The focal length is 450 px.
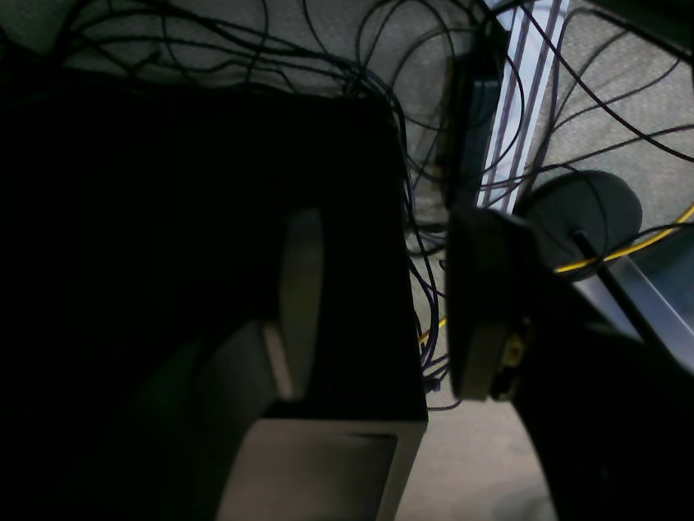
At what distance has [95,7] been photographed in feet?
1.843

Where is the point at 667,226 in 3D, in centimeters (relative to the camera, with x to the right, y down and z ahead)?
(53.0, -5.6, 68.5)

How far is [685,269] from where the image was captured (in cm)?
74.1

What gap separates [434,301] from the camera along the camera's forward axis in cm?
67.3

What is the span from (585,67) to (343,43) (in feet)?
1.032

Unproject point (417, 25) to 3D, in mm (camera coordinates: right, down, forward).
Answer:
(86, -281, 530)

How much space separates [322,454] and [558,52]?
0.538 metres

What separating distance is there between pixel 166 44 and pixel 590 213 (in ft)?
2.131

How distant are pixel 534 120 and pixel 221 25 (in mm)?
413

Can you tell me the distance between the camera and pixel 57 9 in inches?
22.32

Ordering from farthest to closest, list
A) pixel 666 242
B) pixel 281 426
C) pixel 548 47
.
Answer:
1. pixel 666 242
2. pixel 548 47
3. pixel 281 426

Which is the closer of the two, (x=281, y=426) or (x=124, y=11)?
(x=281, y=426)

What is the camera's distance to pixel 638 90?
22.33 inches

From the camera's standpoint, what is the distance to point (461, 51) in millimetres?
541

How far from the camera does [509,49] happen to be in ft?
1.678

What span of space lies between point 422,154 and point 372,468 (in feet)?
1.492

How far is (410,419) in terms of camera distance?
0.243 metres

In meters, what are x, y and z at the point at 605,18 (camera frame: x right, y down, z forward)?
(0.316, -0.296, 0.514)

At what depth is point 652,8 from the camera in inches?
9.60

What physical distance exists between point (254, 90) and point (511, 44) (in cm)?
32.7

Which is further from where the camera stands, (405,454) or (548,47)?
(548,47)

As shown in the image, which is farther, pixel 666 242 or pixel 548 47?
pixel 666 242

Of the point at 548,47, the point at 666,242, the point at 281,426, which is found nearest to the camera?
the point at 281,426
